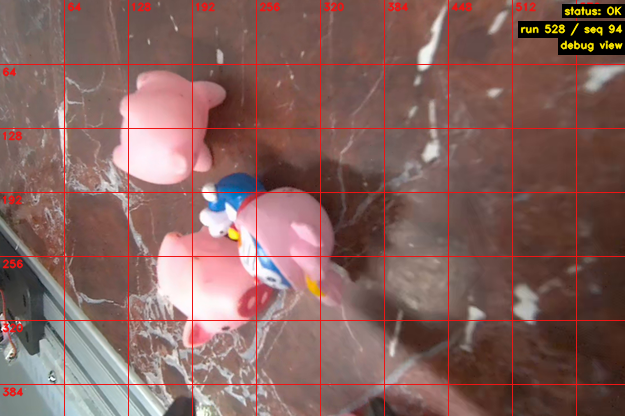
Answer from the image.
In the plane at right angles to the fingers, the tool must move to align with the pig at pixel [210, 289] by 19 millimeters left and 9 millimeters up.
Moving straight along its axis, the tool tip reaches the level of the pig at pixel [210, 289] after 33 millimeters.
